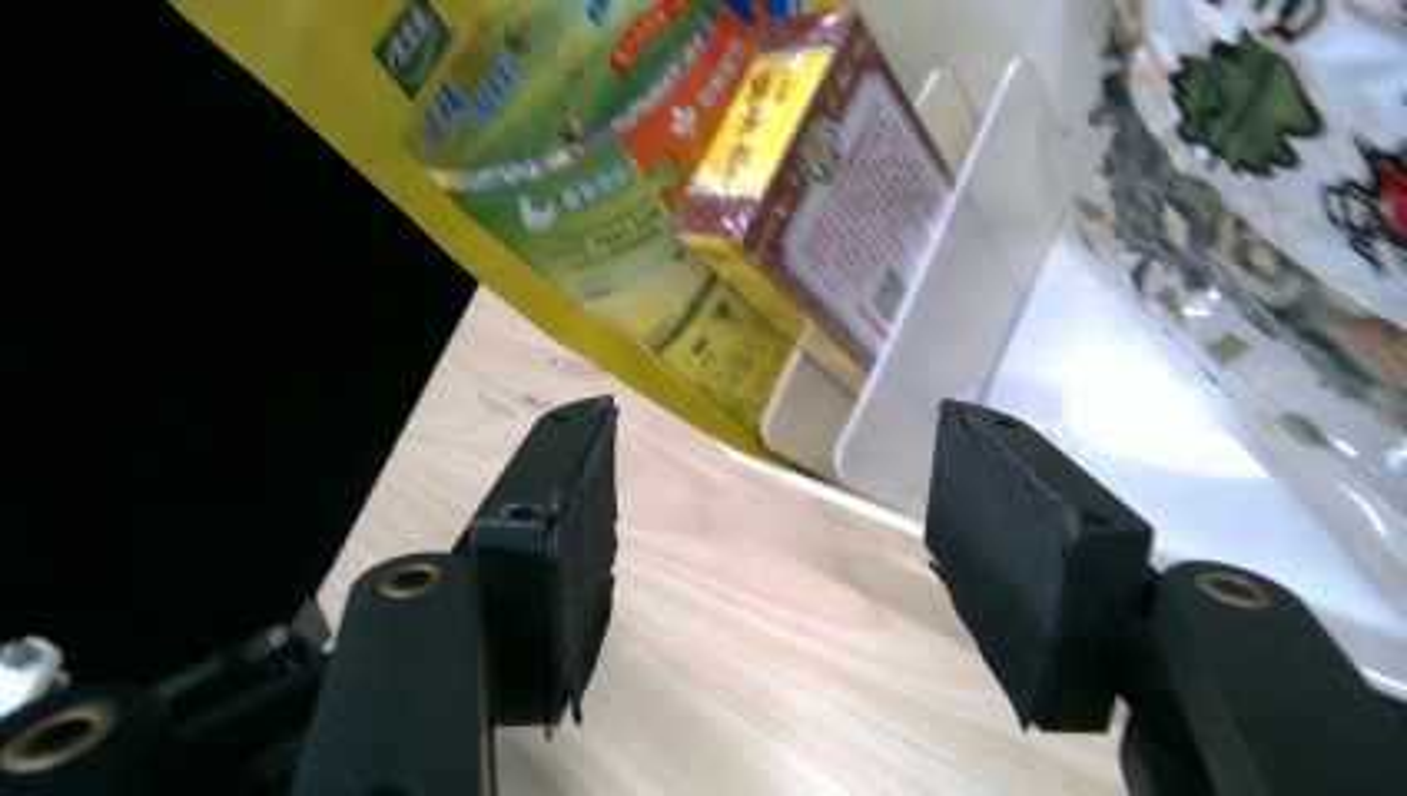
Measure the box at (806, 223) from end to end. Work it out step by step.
Real span ≈ 6.1 cm
Edge pixels: (763, 309), (888, 67)
Span in the image = √((888 − 763)² + (309 − 67)²) = 272 px
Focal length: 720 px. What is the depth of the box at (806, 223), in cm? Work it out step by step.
Depth = focal length × real span ÷ span in the image = 720 × 6.1 ÷ 272 = 16.1 cm
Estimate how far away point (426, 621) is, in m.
0.061
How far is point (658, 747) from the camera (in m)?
0.255
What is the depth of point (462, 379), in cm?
44.3
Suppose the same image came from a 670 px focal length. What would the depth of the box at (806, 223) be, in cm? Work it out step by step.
Depth = focal length × real span ÷ span in the image = 670 × 6.1 ÷ 272 = 15.0 cm
